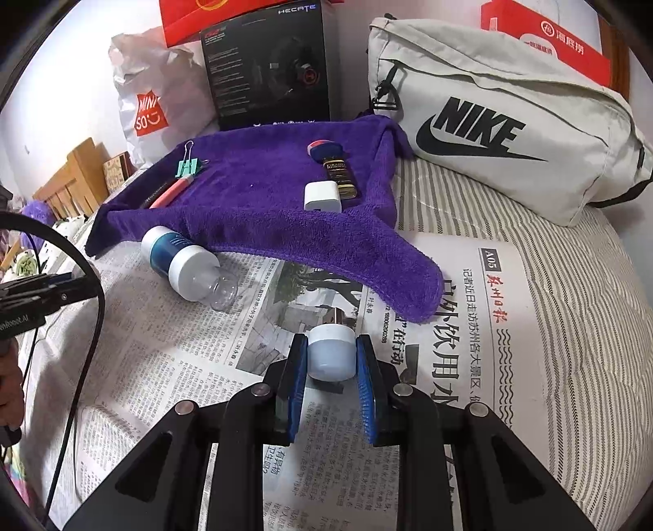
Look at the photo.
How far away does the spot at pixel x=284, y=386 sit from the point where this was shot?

7.8 centimeters

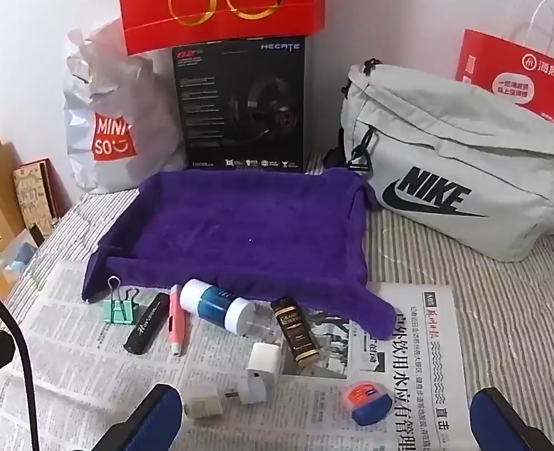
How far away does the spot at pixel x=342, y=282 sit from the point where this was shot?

32.7 centimeters

